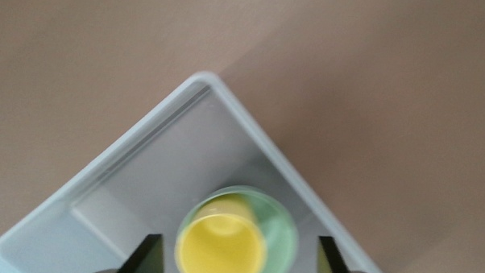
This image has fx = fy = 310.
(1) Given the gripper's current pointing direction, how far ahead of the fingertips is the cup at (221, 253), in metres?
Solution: Approx. 0.127 metres.
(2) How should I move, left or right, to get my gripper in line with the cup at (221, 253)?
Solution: Left, that's it.
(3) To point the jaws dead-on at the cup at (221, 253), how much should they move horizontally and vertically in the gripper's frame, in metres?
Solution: Go 0.027 metres left and 0.069 metres down.
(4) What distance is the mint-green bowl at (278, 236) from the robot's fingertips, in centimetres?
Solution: Looks like 19.8 centimetres.
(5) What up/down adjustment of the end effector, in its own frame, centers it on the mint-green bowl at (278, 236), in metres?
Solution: Shift 0.076 metres down.
